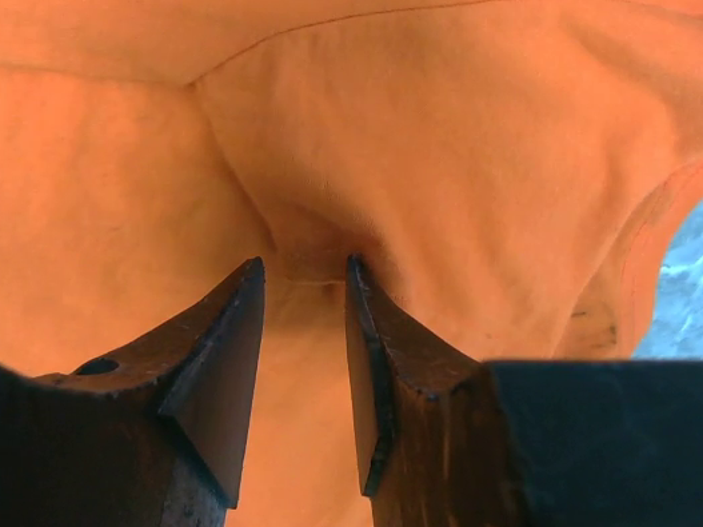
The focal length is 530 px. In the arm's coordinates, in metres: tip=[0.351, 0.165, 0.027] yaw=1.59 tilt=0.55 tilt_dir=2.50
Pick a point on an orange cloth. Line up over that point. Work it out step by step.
Orange cloth: pixel (148, 90)
Spot straight below the gripper: (290, 252)
Error right in the image ≈ -0.035 m
Error up in the image ≈ 0.053 m
Image right, in the arm's axes = (cos(yaw), sin(yaw)) = (cos(1.59), sin(1.59)) = (-0.019, 1.000)
Image up, in the arm's axes = (-sin(yaw), cos(yaw)) = (-1.000, -0.019)
Move = error right × image right + error up × image up = -0.035 × (-0.019, 1.000) + 0.053 × (-1.000, -0.019) = (-0.052, -0.036) m
New position = tip + move = (0.351, 0.165) + (-0.052, -0.036) = (0.299, 0.129) m
Length of the move = √((-0.052)² + (-0.036)²) = 0.063 m
Lined up to begin with (within 0.02 m)? 0.063 ≥ 0.02, so no
